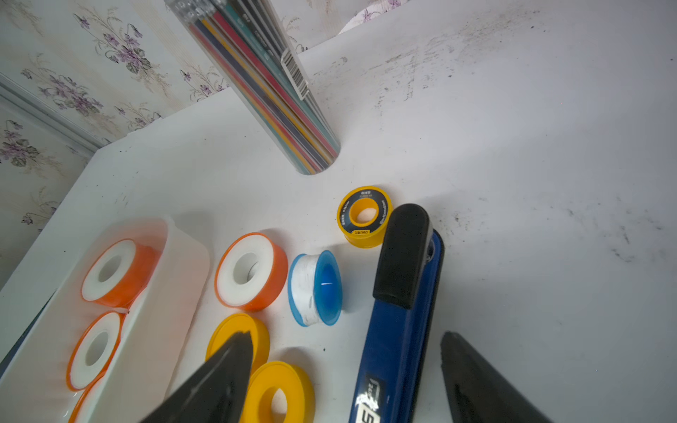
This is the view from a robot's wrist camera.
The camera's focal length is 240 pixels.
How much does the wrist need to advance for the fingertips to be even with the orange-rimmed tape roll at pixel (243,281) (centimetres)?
12.7 cm.
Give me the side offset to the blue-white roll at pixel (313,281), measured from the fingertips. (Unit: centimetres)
2.0 cm to the left.
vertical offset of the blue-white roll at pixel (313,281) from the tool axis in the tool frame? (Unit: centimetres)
3.2 cm down.
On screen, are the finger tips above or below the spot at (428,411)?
Above.
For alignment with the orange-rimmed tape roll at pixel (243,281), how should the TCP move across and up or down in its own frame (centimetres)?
10.3 cm to the left, 8.4 cm down.
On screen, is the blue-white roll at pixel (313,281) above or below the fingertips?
Above.
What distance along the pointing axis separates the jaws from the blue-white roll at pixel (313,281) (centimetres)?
7.0 cm.
